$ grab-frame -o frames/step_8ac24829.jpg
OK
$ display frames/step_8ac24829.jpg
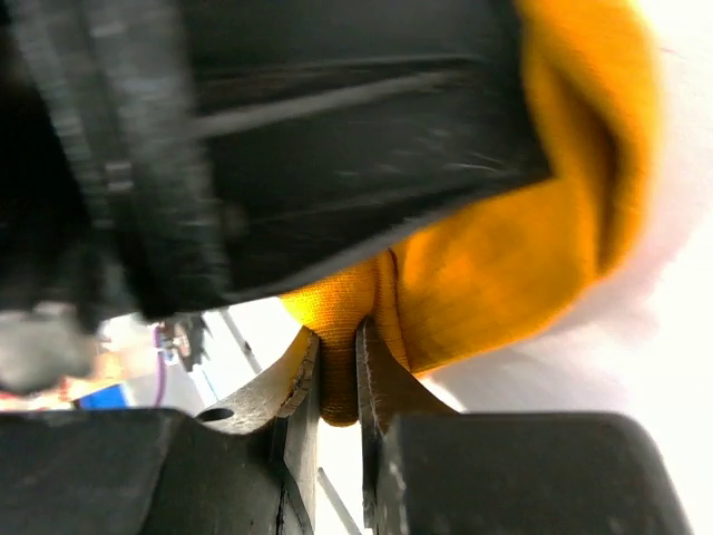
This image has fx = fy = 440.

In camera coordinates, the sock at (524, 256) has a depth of 10.0cm.
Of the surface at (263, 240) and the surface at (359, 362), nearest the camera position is the surface at (263, 240).
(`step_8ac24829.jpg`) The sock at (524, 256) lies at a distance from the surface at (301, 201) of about 6.0cm.
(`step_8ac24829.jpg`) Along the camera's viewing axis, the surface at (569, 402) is 10.7cm out.
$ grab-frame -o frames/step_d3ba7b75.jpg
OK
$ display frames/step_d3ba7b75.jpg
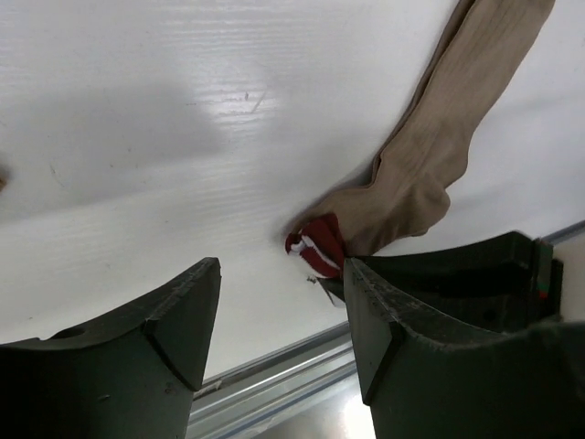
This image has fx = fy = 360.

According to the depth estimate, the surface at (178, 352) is 9.8cm from the camera.
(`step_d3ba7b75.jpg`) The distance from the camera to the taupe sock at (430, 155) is 25.8cm.
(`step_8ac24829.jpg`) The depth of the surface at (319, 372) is 9.6cm.
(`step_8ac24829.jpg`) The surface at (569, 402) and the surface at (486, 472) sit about 8.9cm from each other.
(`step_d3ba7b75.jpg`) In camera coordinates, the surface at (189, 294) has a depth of 10.7cm.
